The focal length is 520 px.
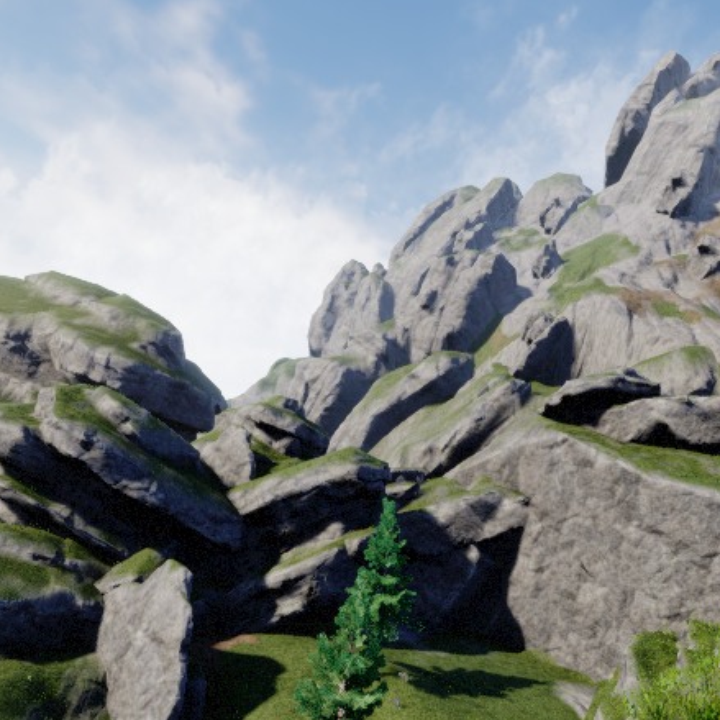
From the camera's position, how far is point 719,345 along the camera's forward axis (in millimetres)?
59192

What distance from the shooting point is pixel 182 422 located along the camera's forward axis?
61382mm

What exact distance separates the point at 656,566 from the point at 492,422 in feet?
87.0

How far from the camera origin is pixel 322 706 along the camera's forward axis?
59.4 ft

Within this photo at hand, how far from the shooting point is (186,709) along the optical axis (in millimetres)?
26712

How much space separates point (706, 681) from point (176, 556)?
32532 millimetres

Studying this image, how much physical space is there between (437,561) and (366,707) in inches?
1043

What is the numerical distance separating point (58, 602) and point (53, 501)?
7044 mm

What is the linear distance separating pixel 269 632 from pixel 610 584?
24.3 metres

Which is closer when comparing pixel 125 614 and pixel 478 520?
pixel 125 614

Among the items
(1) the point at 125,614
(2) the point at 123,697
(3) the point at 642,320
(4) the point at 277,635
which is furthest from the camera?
(3) the point at 642,320

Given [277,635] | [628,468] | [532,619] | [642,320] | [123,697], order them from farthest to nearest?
1. [642,320]
2. [532,619]
3. [628,468]
4. [277,635]
5. [123,697]

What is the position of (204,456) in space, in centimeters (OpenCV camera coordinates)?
(-1287, 829, 4349)

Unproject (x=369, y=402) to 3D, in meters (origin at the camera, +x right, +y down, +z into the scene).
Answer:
(1.56, 6.65, 76.11)

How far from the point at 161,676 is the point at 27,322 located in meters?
47.9

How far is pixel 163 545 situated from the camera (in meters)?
35.2

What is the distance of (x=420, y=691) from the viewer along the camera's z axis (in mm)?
28577

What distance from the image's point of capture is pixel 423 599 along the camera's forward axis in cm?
4129

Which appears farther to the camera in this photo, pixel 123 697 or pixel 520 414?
pixel 520 414

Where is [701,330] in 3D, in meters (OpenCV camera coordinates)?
(41.28, -3.23, 62.52)

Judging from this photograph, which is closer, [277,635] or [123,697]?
[123,697]

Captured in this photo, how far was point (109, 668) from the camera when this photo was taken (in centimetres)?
2868

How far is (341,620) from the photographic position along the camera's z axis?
18839mm
